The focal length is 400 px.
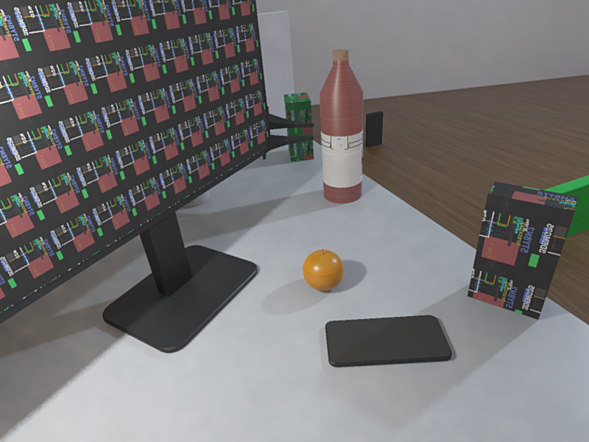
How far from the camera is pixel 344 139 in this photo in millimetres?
808

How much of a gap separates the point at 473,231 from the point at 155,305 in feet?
5.473

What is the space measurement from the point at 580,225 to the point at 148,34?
6.517 ft

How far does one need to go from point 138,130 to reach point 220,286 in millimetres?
279

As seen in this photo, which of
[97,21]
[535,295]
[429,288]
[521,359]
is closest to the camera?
[97,21]

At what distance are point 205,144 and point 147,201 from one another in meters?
0.135

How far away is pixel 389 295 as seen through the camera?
62.5 cm

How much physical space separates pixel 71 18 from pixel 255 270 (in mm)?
436

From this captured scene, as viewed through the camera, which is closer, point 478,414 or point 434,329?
point 478,414

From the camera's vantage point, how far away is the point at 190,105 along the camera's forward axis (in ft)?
1.915

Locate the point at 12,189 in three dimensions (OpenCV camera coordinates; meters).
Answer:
(-0.285, -0.032, 0.402)

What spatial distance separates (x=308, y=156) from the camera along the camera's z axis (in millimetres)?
1107

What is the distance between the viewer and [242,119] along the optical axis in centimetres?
69.5

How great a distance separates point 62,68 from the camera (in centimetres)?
41.9

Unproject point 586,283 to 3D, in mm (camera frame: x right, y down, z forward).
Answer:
(1134, 245, 1542)

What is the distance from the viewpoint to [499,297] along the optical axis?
0.577 m

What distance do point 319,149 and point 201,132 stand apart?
60.3cm

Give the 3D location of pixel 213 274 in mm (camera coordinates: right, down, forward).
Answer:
(-139, 92, 686)

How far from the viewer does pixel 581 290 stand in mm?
1514

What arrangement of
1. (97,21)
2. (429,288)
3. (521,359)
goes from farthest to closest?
(429,288), (521,359), (97,21)

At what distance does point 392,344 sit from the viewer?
0.531 metres

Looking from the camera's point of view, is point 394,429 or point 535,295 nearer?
point 394,429
